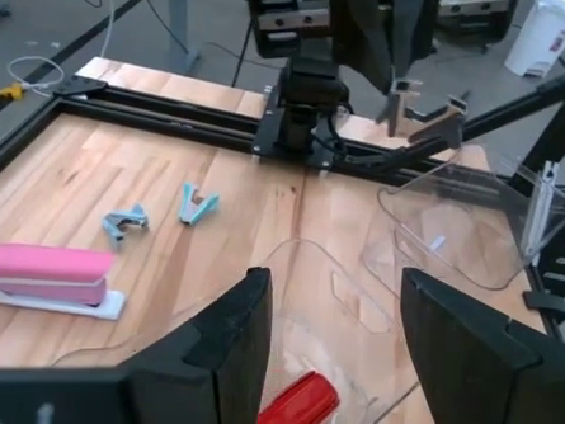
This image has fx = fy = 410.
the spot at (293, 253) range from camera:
52.3cm.
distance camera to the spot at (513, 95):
299.3cm.
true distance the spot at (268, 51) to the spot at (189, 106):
40.2cm.
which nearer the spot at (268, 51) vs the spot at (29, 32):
The spot at (268, 51).
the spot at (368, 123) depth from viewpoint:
76.9cm.
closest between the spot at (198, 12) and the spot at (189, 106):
The spot at (189, 106).
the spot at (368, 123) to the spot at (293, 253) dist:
36.0cm.
